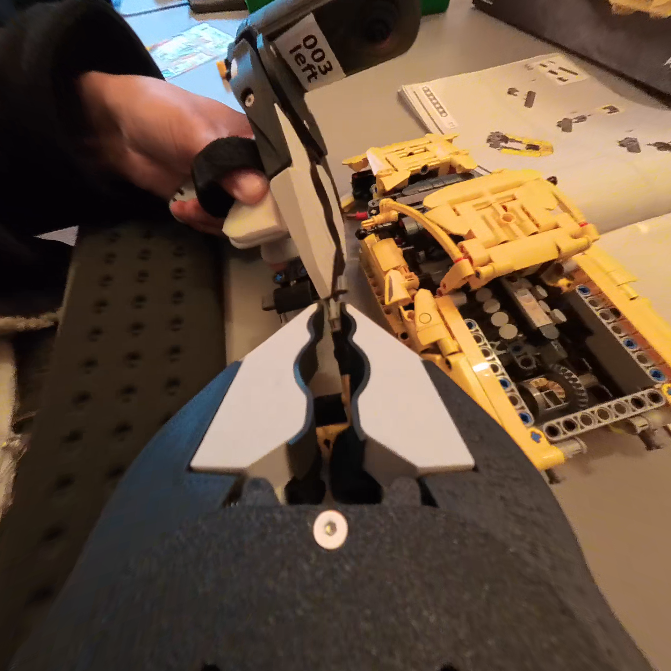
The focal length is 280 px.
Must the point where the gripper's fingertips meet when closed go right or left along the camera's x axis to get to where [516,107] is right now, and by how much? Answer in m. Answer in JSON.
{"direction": "right", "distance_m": 0.187}

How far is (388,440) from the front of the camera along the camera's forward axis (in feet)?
0.227

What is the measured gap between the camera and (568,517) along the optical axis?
0.140 metres

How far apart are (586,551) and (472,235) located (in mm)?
161

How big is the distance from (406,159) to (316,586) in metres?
0.246

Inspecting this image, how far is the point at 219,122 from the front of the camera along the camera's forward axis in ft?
0.553

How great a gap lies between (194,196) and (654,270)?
315 mm

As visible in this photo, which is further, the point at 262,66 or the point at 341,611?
the point at 262,66

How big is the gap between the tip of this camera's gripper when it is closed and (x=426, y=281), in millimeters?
56

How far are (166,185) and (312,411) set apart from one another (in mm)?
212

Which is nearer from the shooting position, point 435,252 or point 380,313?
point 435,252

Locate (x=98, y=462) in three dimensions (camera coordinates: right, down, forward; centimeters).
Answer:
(-12.0, 6.4, 14.3)

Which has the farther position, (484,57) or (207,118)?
(484,57)

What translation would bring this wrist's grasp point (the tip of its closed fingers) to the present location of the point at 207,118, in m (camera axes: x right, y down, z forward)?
(-0.074, -0.111, 0.012)

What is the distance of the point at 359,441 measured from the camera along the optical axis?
0.233 ft

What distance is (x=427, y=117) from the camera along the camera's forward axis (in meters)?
0.290

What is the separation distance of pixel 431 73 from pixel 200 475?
1.524ft

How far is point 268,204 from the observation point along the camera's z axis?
5.87 inches

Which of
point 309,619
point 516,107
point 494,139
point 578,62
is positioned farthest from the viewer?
point 578,62

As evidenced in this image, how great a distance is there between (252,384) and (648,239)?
27.4 centimetres

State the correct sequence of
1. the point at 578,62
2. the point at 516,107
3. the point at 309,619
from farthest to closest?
the point at 578,62 → the point at 516,107 → the point at 309,619

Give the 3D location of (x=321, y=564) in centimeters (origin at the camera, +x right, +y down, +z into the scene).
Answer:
(-0.2, 3.7, 4.5)

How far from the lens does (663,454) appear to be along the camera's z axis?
0.149m

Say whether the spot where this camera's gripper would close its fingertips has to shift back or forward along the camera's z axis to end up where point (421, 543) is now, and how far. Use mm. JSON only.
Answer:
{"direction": "back", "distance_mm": 104}

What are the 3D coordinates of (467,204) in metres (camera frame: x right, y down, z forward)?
(0.069, -0.068, 0.147)

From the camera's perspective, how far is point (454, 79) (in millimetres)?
317

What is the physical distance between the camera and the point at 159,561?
46 millimetres
